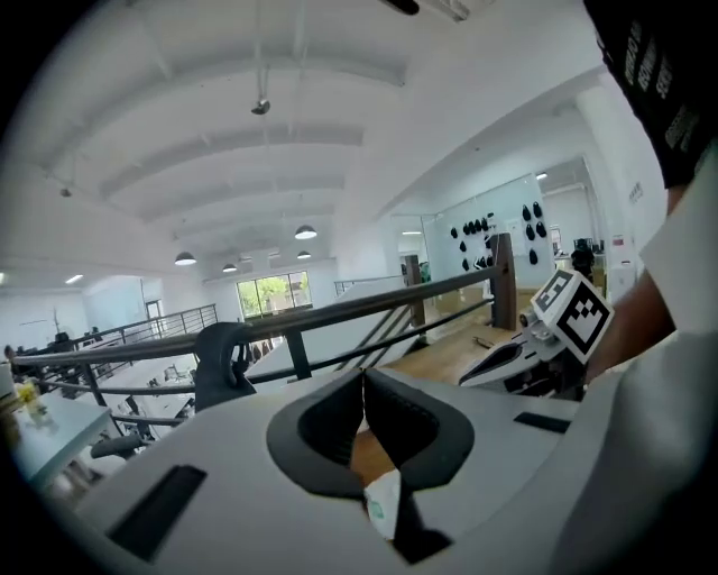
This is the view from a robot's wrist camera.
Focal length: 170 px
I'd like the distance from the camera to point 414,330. Point 414,330 sits about 849 mm away.
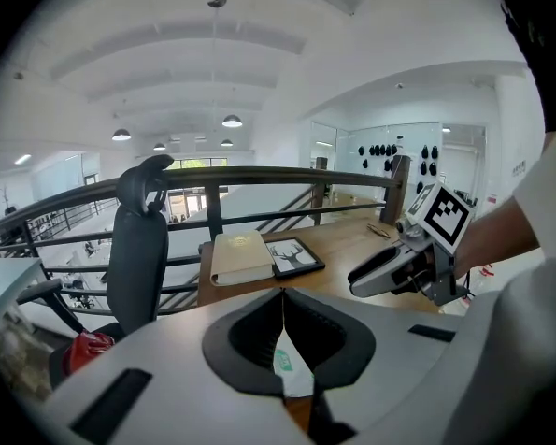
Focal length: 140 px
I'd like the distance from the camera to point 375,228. Point 375,228 sits about 657 mm away.
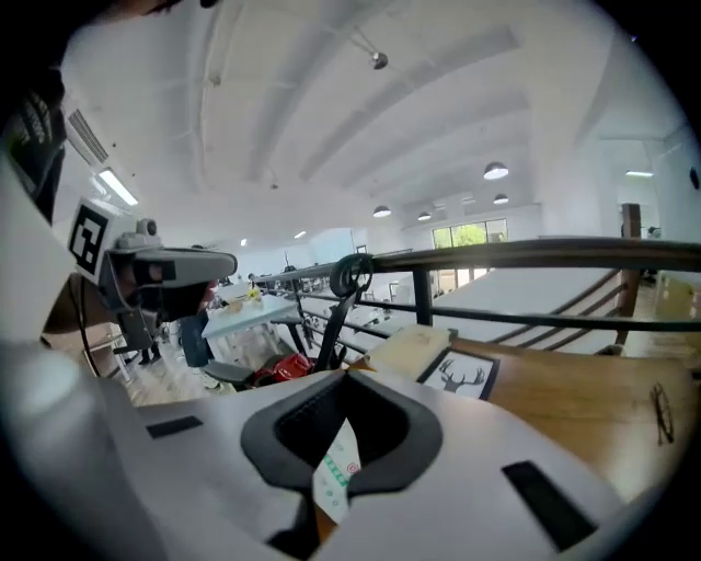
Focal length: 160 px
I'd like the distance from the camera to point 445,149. Point 445,149 sits about 3057 mm away.
